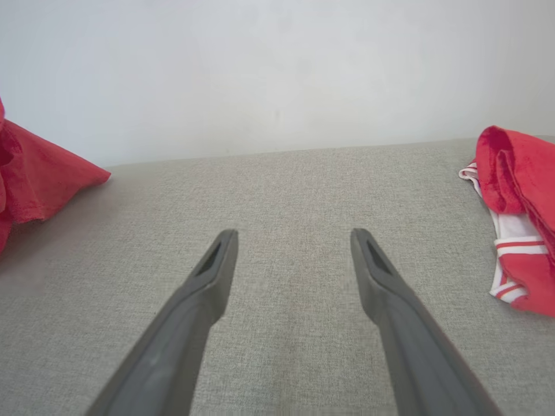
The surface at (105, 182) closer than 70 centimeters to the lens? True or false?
True.
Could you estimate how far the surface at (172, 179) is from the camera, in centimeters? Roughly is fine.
36 centimeters.
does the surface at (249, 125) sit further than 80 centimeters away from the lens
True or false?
False.
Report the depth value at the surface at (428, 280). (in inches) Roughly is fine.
7 inches.
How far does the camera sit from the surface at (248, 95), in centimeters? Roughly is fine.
48 centimeters.
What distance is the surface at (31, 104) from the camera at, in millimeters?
581 millimeters.
